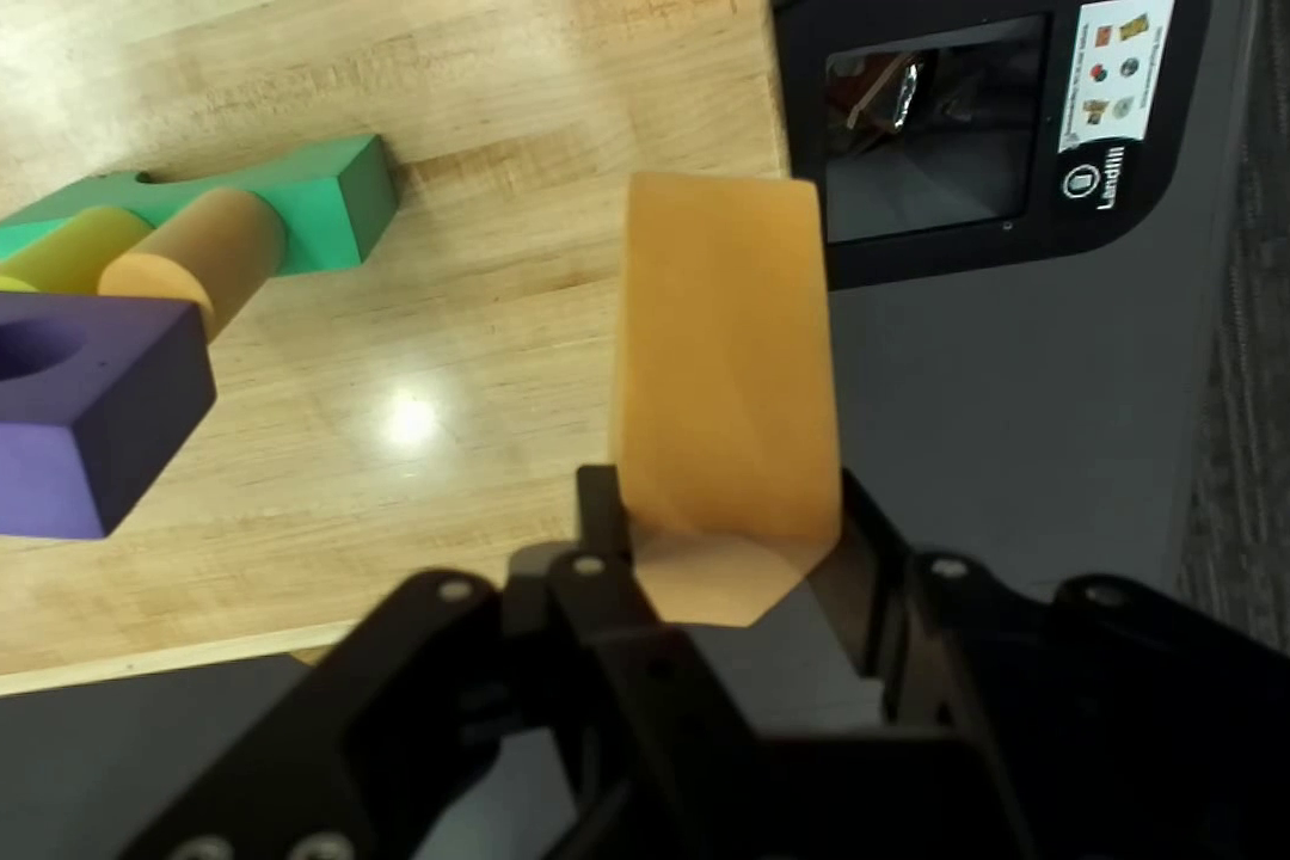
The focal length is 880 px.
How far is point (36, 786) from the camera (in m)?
2.076
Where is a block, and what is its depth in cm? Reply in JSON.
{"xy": [728, 345], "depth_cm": 16.6}
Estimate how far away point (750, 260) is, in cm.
17.4
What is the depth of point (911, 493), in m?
1.645
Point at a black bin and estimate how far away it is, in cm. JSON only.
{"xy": [1027, 215], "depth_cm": 89.5}
